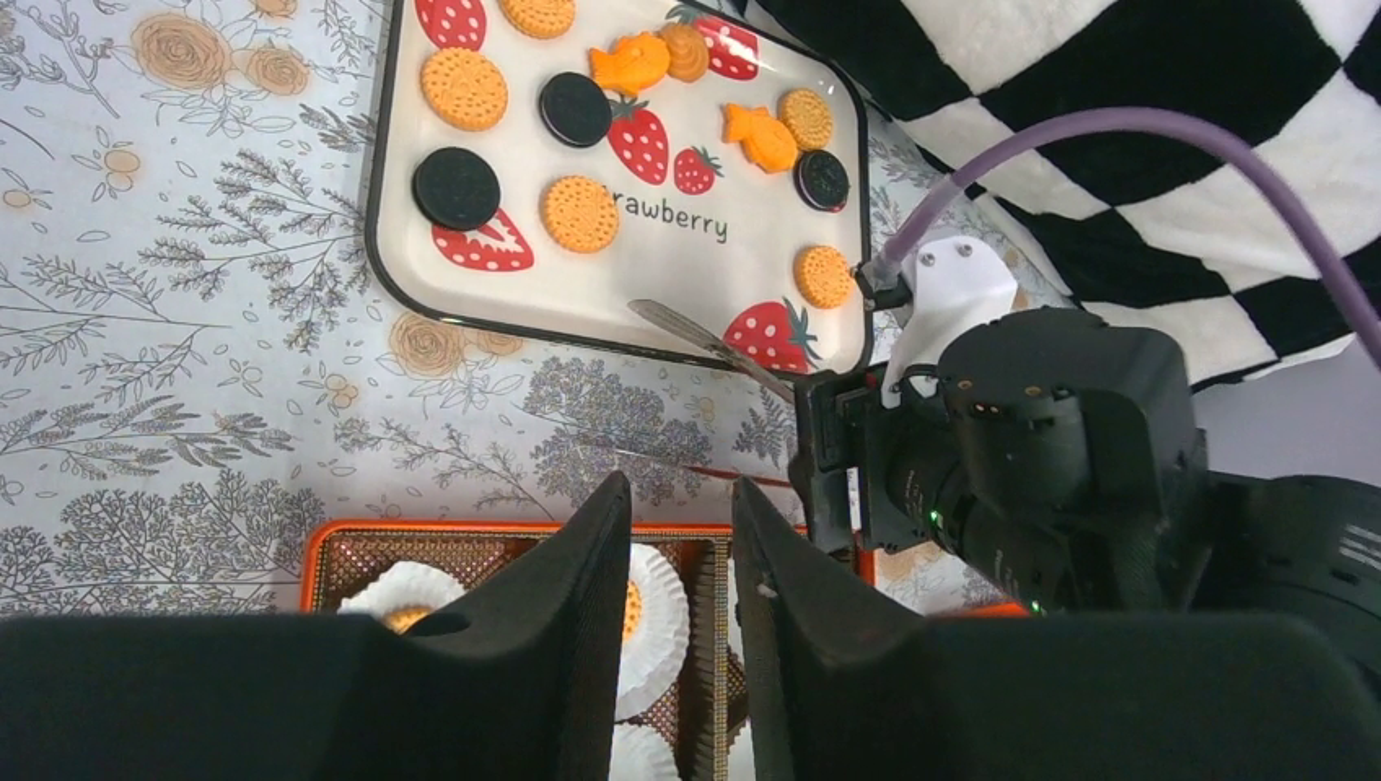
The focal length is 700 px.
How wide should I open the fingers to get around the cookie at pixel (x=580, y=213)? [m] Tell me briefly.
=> About 0.050 meters.
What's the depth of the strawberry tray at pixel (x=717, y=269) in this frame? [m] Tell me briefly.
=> 0.485 meters or so.
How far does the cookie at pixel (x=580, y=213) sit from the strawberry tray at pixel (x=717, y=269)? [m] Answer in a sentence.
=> The distance is about 0.104 meters.
